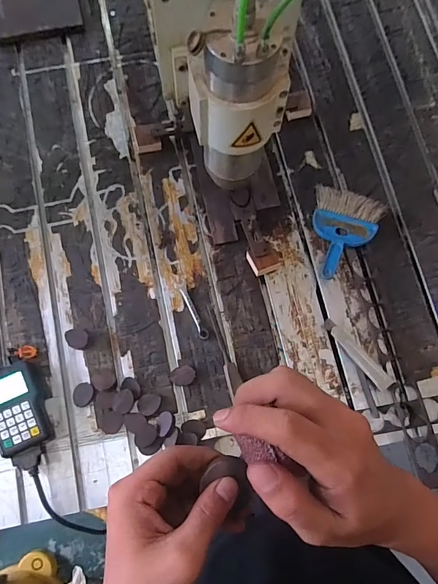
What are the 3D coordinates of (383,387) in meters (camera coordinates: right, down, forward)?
(0.294, 0.176, 0.679)

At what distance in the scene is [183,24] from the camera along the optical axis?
23.30 inches

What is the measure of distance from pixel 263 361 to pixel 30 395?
0.416 meters

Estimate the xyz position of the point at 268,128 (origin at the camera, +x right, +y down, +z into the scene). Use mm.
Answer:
(72, -231, 640)

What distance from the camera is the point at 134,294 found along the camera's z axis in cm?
75.7

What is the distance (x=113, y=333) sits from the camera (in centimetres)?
72.2

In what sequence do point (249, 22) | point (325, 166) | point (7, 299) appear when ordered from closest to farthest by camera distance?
point (249, 22)
point (7, 299)
point (325, 166)

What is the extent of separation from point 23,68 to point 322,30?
0.670m

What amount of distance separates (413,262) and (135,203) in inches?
22.33

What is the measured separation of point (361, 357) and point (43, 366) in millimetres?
585

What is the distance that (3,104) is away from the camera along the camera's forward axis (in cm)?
92.3

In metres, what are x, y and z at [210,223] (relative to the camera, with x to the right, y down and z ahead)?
(-0.018, -0.123, 0.810)

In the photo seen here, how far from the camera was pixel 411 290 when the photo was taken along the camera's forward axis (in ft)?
2.520

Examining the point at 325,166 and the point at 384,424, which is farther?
the point at 325,166

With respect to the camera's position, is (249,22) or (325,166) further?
(325,166)

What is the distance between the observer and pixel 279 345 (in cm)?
72.5

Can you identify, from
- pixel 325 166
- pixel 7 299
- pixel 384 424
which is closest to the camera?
pixel 384 424

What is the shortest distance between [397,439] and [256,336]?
0.310 meters

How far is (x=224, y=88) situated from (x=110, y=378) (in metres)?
0.477

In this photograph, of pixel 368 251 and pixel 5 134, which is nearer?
pixel 368 251

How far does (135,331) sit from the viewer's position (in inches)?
28.54

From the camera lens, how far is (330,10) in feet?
3.390

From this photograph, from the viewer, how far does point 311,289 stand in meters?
0.769
